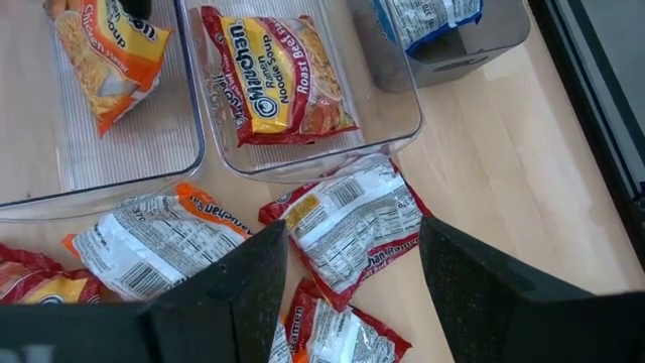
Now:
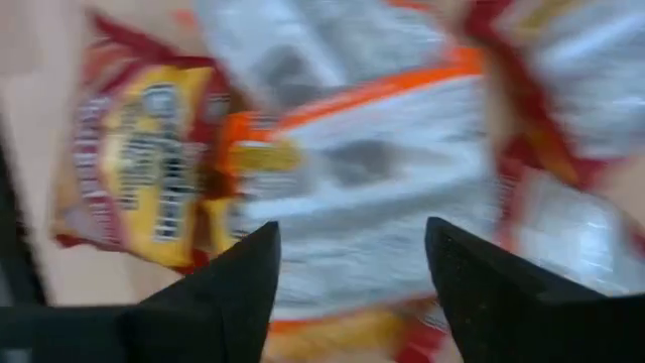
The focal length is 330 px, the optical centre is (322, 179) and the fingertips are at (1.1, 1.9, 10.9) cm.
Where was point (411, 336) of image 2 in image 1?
out of view
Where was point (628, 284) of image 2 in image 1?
out of view
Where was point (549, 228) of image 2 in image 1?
[327, 339]
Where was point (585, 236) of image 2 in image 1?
[347, 341]
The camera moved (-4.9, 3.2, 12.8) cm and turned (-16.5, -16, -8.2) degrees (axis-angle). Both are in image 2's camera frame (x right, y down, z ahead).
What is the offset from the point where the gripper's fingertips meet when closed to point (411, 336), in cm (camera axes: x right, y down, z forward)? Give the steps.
In image 1: out of view, so can't triangulate
Depth ≈ 17.1 cm
Right of the camera = (x − centre x) × depth / focal length = (411 − 322) × 17.1 / 330 = 4.6 cm
Down from the camera = (y − centre y) × depth / focal length = (336 − 179) × 17.1 / 330 = 8.1 cm
Offset = (right, down, depth) − fingertips = (4.6, 8.1, 17.1) − (1.1, 1.9, 10.9) = (3.5, 6.2, 6.2) cm
Would closing now pinch that exact spot? no
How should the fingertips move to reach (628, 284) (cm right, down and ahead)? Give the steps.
In image 1: out of view, so can't triangulate
Depth ≈ 16.9 cm
Right of the camera ≈ 15.9 cm
Down from the camera ≈ 5.5 cm
Offset = (right, down, depth) − fingertips = (15.9, 5.5, 16.9) − (1.1, 1.9, 10.9) = (14.8, 3.6, 6.0) cm
Would closing now pinch that exact spot? no
